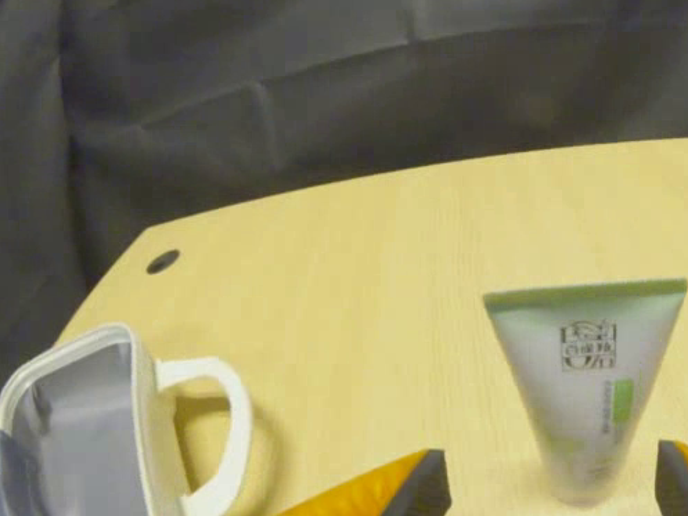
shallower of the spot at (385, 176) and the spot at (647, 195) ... the spot at (647, 195)
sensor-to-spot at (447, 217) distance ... 19.3 inches
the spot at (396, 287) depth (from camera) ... 15.9 inches
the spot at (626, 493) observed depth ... 6.5 inches
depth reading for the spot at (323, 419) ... 11.6 inches
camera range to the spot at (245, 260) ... 22.1 inches
